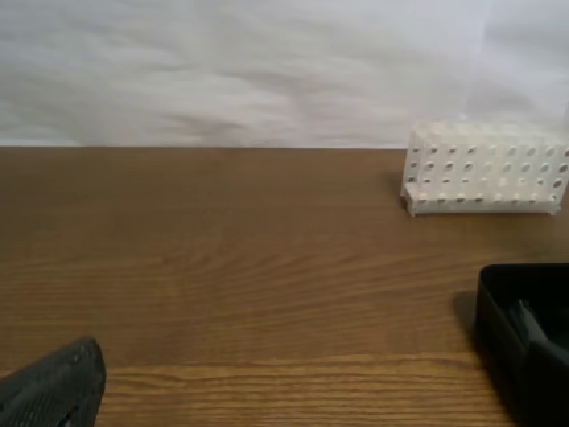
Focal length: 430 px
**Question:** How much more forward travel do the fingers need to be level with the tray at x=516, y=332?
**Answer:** approximately 15.2cm

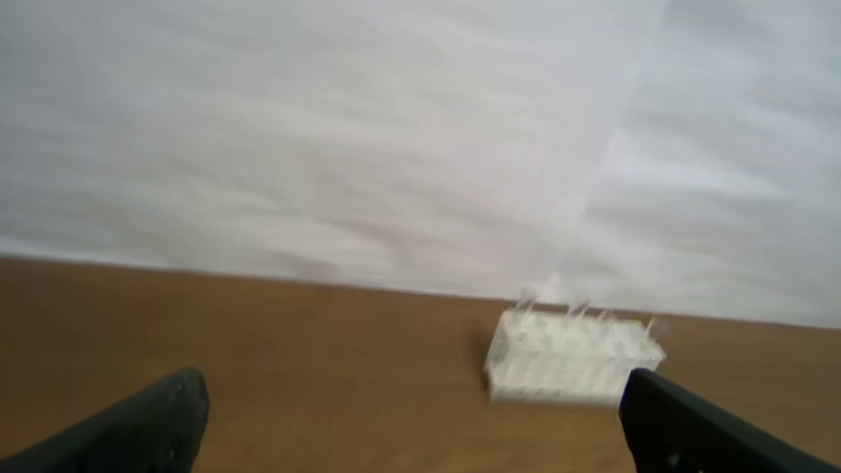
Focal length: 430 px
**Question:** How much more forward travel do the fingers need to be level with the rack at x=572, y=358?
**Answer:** approximately 29.8cm

